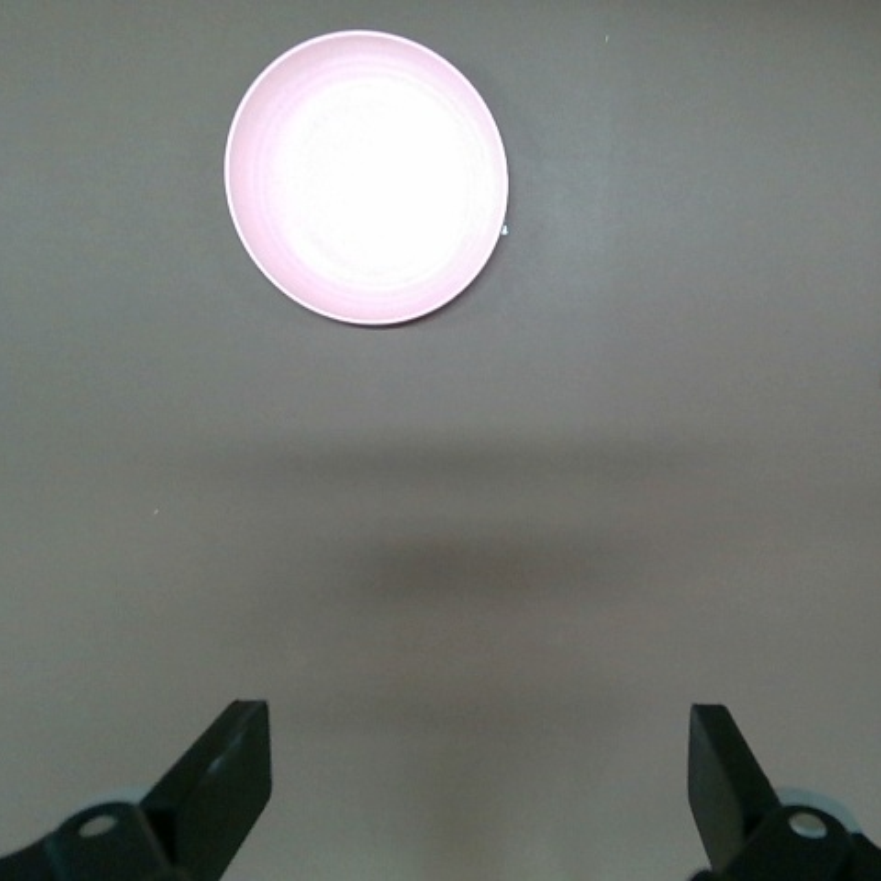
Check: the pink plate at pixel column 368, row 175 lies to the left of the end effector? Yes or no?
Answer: yes
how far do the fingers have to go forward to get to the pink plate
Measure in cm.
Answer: 36.9
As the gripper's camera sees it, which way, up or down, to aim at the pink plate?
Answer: up
